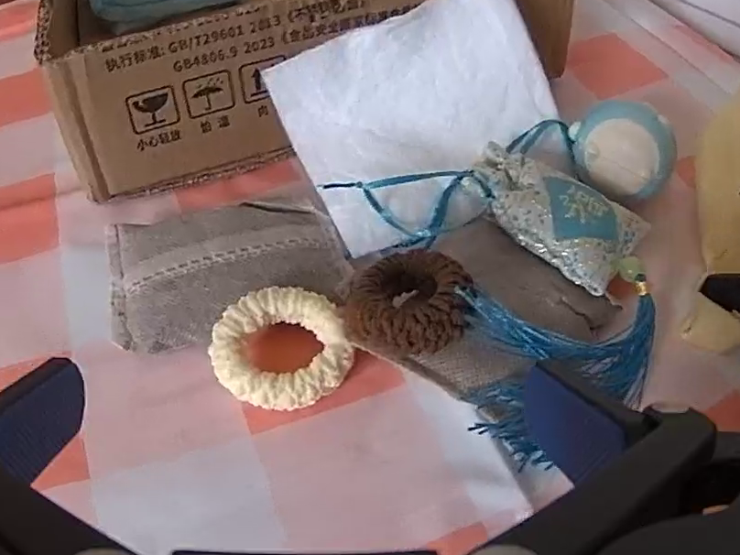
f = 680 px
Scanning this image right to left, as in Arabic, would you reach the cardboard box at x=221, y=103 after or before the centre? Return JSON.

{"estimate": "after"}

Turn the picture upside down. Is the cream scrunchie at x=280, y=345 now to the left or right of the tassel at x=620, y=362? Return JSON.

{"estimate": "right"}

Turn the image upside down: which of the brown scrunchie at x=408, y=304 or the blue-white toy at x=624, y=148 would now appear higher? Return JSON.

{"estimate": "the brown scrunchie"}

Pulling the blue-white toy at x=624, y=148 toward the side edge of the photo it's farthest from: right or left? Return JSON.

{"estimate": "left"}

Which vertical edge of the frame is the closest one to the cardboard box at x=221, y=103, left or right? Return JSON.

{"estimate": "left"}

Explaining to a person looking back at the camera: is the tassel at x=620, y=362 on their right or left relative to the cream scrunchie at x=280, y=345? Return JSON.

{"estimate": "left"}

